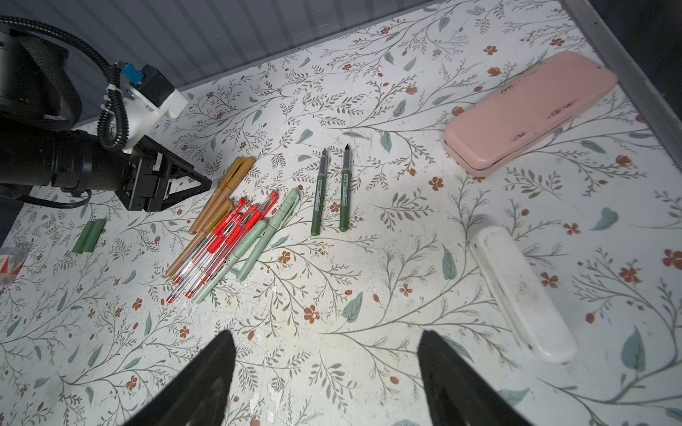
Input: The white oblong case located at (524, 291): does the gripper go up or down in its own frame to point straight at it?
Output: Down.
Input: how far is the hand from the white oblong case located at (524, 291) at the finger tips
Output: About 187 mm.
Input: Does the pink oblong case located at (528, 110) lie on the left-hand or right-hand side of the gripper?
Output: Right.
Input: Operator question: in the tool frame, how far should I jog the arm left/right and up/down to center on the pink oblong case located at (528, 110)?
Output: Right: 212 mm and up: 62 mm.
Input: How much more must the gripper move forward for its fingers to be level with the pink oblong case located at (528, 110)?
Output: About 215 mm.
